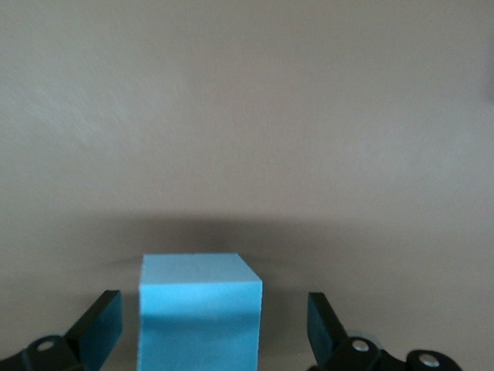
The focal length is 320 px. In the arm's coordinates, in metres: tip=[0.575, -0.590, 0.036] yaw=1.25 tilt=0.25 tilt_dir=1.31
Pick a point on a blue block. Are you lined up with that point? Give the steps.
Blue block: pixel (201, 299)
Spot straight below the gripper: (215, 298)
Gap right in the picture ≈ -0.009 m
Gap up in the picture ≈ 0.003 m
Picture right, in the arm's axes = (cos(yaw), sin(yaw)) = (cos(1.25), sin(1.25)) = (0.315, 0.949)
Picture up, in the arm's axes = (-sin(yaw), cos(yaw)) = (-0.949, 0.315)
Move = gap right · picture right + gap up · picture up = -0.009 · (0.315, 0.949) + 0.003 · (-0.949, 0.315) = (-0.006, -0.008) m
New position = tip + move = (0.575, -0.590) + (-0.006, -0.008) = (0.569, -0.598) m
Distance to move = √((-0.006)² + (-0.008)²) = 0.010 m
Lined up (within 0.02 m)? 0.010 < 0.02, so yes
